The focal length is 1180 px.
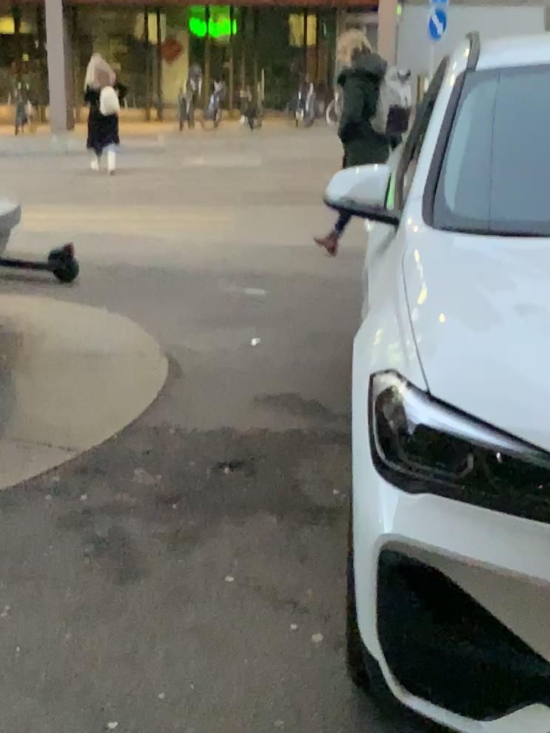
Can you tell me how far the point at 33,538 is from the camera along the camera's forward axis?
12.0 feet

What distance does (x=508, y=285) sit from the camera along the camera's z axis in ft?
8.64

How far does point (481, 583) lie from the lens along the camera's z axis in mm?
2143

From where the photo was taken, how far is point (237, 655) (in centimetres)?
297

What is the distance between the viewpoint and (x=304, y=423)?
15.7ft

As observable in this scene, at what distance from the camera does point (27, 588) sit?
10.9 ft

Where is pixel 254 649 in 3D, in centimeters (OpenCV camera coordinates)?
(-5, 72, 300)

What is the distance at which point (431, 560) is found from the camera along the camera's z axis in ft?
7.20

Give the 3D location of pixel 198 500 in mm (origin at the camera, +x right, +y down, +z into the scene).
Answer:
(-256, 453, 3978)

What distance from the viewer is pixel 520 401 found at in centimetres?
218

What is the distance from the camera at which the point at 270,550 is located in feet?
11.8
